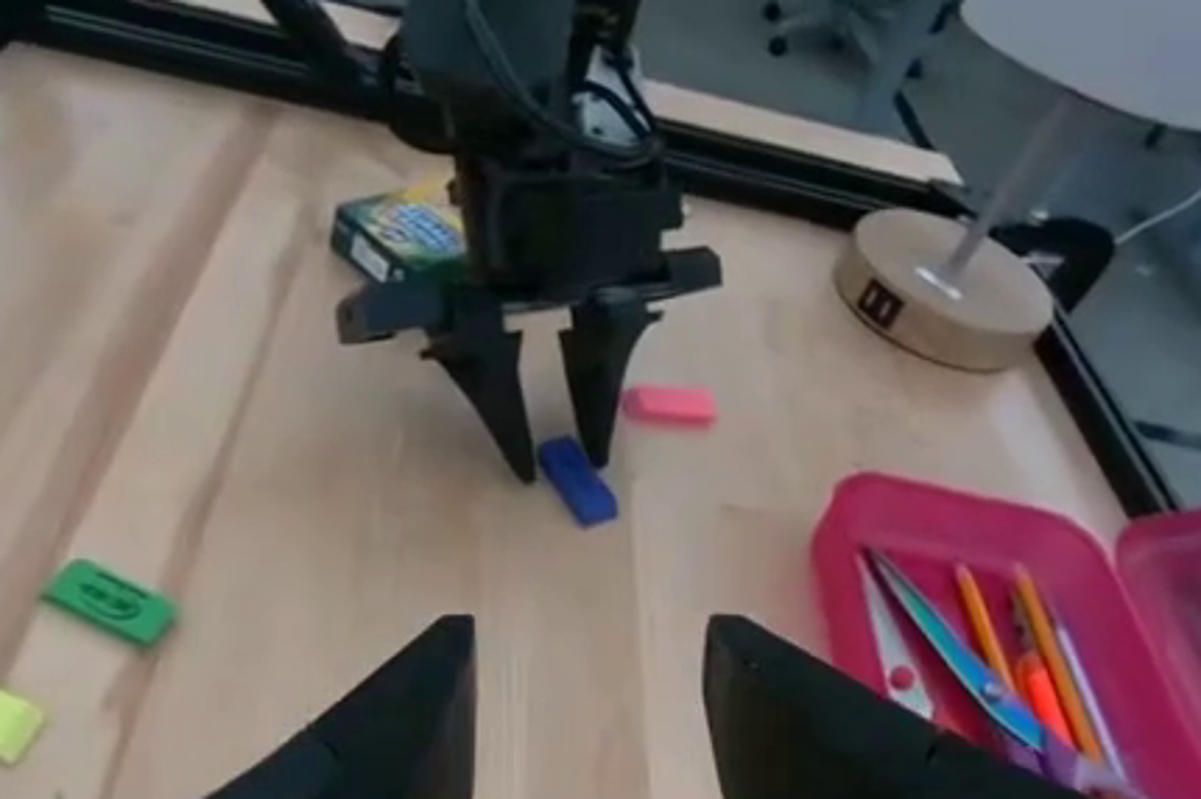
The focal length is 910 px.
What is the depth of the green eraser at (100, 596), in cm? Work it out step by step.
Physical size ≈ 4.6 cm
Edge pixels: (57, 576), (165, 628)
Apparent size = √((165 - 57)² + (628 - 576)²) = 120 px
Depth = focal length · physical size / apparent size = 910 · 4.6 / 120 = 34.9 cm
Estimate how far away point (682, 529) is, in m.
0.43
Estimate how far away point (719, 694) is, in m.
0.10
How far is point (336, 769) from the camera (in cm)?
6.7
